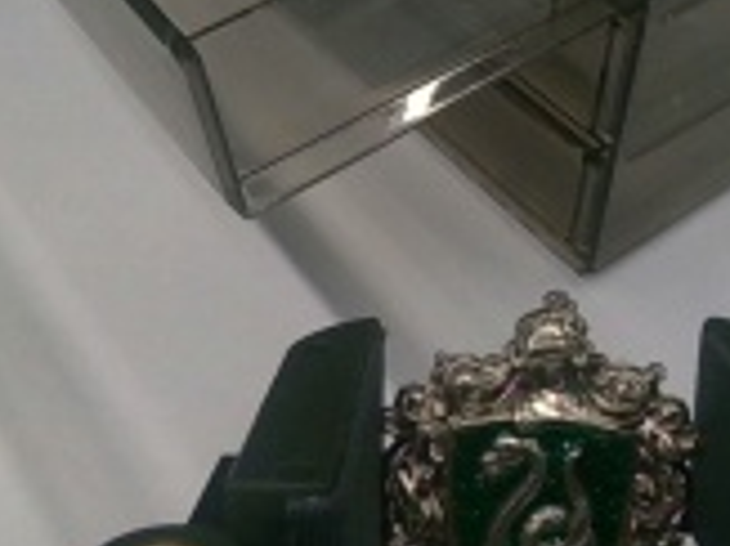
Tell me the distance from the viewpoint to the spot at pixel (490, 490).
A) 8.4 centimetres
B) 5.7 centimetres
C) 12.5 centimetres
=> A) 8.4 centimetres
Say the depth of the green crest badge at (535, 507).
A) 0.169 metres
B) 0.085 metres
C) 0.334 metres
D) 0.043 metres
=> B) 0.085 metres
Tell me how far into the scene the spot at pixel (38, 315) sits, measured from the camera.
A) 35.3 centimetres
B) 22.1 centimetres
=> B) 22.1 centimetres
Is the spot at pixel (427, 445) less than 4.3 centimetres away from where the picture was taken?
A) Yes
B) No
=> B) No
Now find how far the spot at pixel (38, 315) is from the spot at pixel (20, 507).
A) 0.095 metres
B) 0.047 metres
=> B) 0.047 metres
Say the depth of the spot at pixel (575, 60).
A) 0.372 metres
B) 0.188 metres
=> B) 0.188 metres
